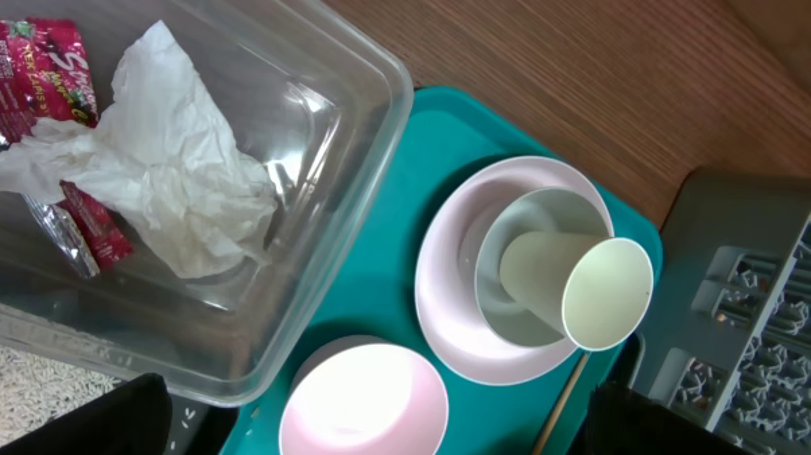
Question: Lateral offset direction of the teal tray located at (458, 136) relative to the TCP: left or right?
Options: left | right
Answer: right

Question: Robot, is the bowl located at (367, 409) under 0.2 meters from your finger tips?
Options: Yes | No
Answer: No

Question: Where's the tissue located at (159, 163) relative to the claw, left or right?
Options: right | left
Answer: left

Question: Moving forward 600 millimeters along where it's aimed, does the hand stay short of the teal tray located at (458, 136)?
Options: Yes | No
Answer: No

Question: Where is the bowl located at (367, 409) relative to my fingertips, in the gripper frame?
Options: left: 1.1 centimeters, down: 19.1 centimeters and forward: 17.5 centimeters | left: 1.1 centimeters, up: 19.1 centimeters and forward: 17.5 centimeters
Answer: left: 1.1 centimeters, down: 19.1 centimeters and forward: 17.5 centimeters

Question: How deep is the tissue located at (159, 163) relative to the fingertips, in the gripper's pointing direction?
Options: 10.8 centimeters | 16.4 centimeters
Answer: 16.4 centimeters

